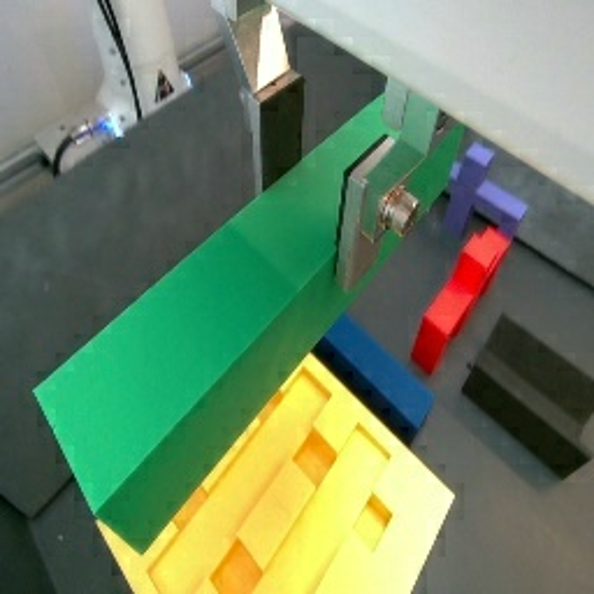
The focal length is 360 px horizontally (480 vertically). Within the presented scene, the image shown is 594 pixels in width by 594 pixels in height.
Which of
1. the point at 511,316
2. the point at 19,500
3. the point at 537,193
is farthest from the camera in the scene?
the point at 537,193

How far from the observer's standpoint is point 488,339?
45.3 cm

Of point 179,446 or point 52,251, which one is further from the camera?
point 52,251

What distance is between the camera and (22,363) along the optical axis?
0.37m

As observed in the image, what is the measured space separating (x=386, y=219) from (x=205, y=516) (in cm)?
29.6

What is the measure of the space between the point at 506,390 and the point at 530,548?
0.378 ft

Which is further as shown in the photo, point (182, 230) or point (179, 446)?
point (182, 230)

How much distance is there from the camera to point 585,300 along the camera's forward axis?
0.50 m

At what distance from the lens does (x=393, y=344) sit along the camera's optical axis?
470 mm

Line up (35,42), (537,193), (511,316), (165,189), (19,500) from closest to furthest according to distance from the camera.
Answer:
1. (19,500)
2. (165,189)
3. (511,316)
4. (537,193)
5. (35,42)

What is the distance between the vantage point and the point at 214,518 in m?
0.33

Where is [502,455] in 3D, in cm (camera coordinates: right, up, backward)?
(23.5, -13.0, -39.8)

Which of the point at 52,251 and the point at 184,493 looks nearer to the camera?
the point at 184,493

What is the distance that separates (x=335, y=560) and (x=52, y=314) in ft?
1.10

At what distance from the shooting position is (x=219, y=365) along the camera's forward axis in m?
0.12

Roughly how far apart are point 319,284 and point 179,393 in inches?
2.48

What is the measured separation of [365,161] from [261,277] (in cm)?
5.0

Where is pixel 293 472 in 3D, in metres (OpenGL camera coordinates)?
(0.003, -0.122, -0.341)

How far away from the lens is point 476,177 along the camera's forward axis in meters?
0.50

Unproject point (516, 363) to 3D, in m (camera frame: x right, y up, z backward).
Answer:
(0.275, -0.058, -0.438)

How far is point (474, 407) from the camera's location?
16.79 inches

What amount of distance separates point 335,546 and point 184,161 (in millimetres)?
370

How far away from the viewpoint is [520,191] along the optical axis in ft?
1.80
